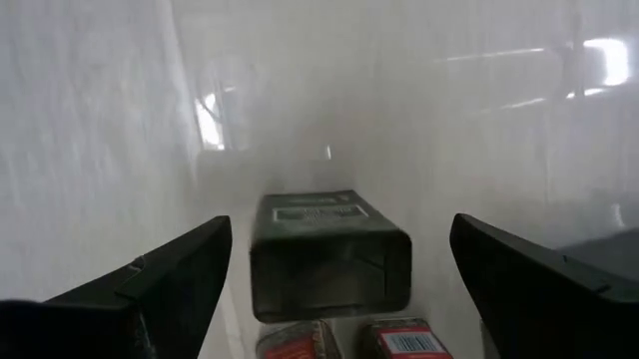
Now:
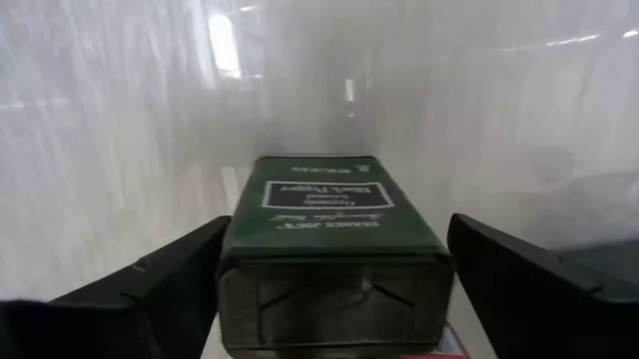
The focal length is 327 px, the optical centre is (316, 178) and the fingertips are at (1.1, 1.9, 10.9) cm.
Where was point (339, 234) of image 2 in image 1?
[330, 229]
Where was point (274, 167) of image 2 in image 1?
[276, 200]
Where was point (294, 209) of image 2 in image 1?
[296, 221]
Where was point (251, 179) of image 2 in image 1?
[261, 208]
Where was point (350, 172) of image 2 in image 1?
[335, 200]
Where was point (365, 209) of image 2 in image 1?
[348, 218]
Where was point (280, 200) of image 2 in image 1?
[285, 217]
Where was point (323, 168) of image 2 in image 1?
[314, 199]
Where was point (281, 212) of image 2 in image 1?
[287, 223]
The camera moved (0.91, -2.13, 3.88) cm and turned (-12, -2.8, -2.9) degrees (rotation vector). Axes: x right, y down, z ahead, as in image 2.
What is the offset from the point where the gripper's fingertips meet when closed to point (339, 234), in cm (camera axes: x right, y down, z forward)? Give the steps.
In image 1: (330, 229)
Lens distortion: small
Corrected for the turn = (330, 229) rotated by (12, 2.8, 2.9) degrees = (345, 161)
Shift in y = 161 - 234 = -73 px
Pixels from centre = 161 - 178 = -17 px
Depth = (focal length * move down - pixels from centre * move ahead) / shift = (327 * (-2.13) - (-17) * 3.88) / (-73) = (-696.51 - (-65.96)) / (-73) = -630.55 / (-73) = 8.6 cm
Right of the camera = (x - centre x) * depth / focal length = (339 - 316) * 8.6 / 327 = 0.6 cm
Down from the camera = (y - centre y) * depth / focal length = (234 - 178) * 8.6 / 327 = 1.5 cm
From the fingertips = (right, down, depth) - fingertips = (0.6, 1.5, 8.6) - (1.1, 1.9, 10.9) = (-0.5, -0.4, -2.3) cm
Is that point where the fingertips would close? maybe
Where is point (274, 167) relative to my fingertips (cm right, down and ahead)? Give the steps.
In image 1: (276, 200)
Lens distortion: small
Corrected for the turn = (276, 200) rotated by (12, 2.8, 2.9) degrees = (293, 130)
Shift in y = 130 - 167 = -37 px
Pixels from centre = 130 - 178 = -48 px
Depth = (focal length * move down - pixels from centre * move ahead) / shift = (327 * (-2.13) - (-48) * 3.88) / (-37) = (-696.51 - (-186.24)) / (-37) = -510.27 / (-37) = 13.8 cm
Right of the camera = (x - centre x) * depth / focal length = (274 - 316) * 13.8 / 327 = -1.8 cm
Down from the camera = (y - centre y) * depth / focal length = (167 - 178) * 13.8 / 327 = -0.5 cm
From the fingertips = (right, down, depth) - fingertips = (-1.8, -0.5, 13.8) - (1.1, 1.9, 10.9) = (-2.9, -2.4, 2.9) cm
Is that point where the fingertips would close? no
